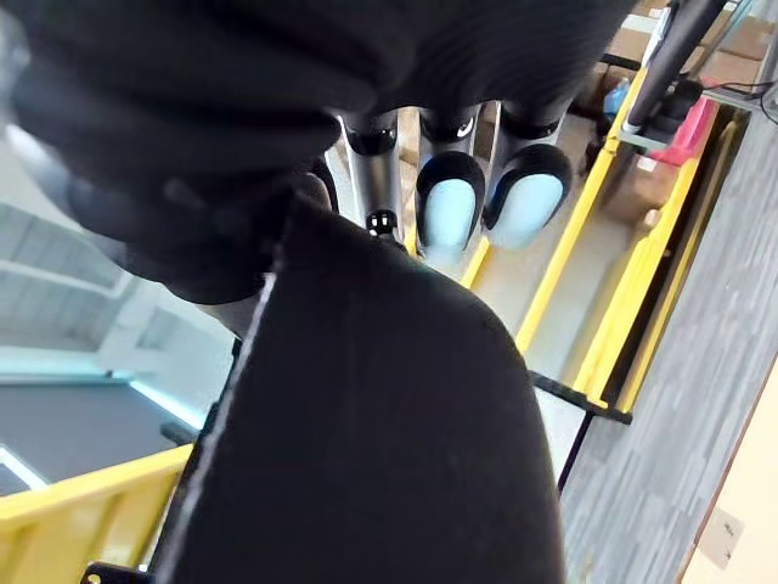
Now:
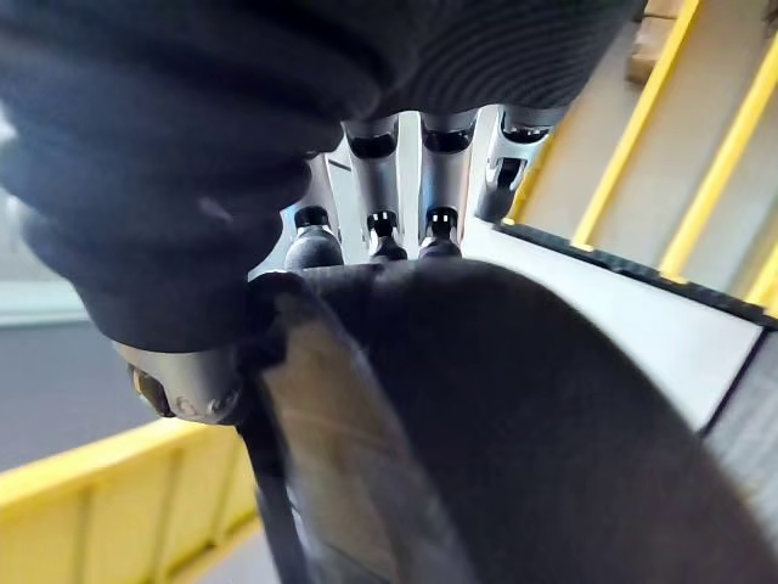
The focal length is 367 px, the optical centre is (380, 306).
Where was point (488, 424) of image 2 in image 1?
moved
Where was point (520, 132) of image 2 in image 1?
on the gripper
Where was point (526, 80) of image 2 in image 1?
on the gripper
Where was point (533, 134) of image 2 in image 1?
on the gripper
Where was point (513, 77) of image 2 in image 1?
on the gripper
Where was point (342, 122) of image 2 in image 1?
on the gripper
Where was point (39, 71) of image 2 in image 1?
on the gripper
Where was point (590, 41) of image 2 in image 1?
on the gripper
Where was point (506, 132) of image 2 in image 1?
on the gripper
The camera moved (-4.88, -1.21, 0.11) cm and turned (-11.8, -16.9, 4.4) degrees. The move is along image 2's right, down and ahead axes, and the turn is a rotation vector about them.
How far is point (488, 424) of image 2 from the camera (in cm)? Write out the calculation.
Same point in image 1: it moved, so can't triangulate
Estimated depth ≈ 7.3 cm
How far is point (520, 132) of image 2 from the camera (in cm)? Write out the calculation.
Same point in image 1: it moves with the camera, so can't triangulate
Estimated depth ≈ 10.5 cm
